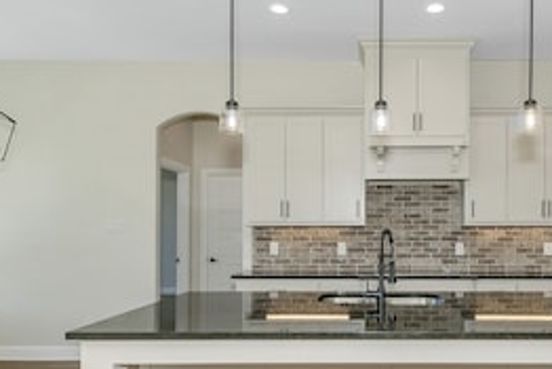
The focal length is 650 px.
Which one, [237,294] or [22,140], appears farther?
[22,140]

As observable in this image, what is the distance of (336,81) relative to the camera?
606 centimetres

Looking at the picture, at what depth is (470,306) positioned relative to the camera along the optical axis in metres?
2.96

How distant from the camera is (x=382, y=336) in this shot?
2240mm

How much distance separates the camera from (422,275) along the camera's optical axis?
5438 mm

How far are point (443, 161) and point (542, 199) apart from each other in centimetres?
95

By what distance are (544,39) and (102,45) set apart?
3677 mm

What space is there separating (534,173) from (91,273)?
4121 mm

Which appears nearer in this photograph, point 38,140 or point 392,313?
point 392,313

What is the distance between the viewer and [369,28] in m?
5.04

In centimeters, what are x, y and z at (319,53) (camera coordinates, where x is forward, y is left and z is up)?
(580, -41, 112)

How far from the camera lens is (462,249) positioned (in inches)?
222

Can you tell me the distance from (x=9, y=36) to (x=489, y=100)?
4.07 metres

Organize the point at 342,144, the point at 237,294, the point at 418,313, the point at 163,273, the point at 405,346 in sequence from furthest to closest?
1. the point at 163,273
2. the point at 342,144
3. the point at 237,294
4. the point at 418,313
5. the point at 405,346

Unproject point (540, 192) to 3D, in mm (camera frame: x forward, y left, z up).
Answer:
(5333, -2280, -70)

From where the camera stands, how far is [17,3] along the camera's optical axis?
4.86m

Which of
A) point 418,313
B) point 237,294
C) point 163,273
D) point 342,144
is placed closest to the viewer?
point 418,313

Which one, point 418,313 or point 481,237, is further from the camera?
point 481,237

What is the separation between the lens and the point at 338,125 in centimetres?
561

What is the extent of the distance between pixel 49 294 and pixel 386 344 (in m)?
4.73

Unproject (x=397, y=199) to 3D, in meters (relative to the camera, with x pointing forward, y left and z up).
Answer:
(5.81, -1.12, -0.14)

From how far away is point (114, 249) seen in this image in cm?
624

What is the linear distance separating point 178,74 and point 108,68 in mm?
647
